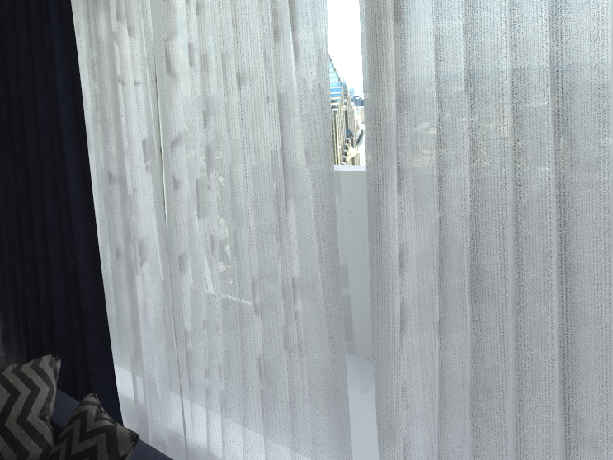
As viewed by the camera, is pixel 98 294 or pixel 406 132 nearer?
pixel 406 132

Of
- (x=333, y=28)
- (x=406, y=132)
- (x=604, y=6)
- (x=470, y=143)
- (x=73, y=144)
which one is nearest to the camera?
(x=604, y=6)

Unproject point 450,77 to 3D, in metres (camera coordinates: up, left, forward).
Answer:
(0.42, -0.39, 2.01)

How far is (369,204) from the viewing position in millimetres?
2287

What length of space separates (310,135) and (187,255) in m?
0.96

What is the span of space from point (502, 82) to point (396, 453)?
48.5 inches

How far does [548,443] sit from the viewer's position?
6.57ft

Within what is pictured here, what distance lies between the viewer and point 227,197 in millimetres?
2954

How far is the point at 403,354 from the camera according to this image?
7.27 feet

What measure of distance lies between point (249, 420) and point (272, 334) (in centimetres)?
44

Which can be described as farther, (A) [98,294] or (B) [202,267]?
(A) [98,294]

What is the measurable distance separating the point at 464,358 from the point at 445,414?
0.58 ft

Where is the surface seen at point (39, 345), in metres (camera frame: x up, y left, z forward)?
(-0.71, 1.65, 4.46)

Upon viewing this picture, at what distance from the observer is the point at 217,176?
2.93m

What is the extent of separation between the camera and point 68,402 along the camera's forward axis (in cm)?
311

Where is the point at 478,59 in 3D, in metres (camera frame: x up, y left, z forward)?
(0.44, -0.44, 1.88)

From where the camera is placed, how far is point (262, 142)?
8.97 ft

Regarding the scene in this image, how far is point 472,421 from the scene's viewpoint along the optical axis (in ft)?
6.85

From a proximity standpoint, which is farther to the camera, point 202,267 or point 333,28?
point 202,267

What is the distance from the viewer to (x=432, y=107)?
6.87 ft

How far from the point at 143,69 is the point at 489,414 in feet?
7.00

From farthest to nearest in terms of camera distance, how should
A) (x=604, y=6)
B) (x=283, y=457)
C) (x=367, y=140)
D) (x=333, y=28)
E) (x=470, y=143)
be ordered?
(x=283, y=457) > (x=333, y=28) > (x=367, y=140) > (x=470, y=143) > (x=604, y=6)

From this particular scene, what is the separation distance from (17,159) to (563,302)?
3404 mm
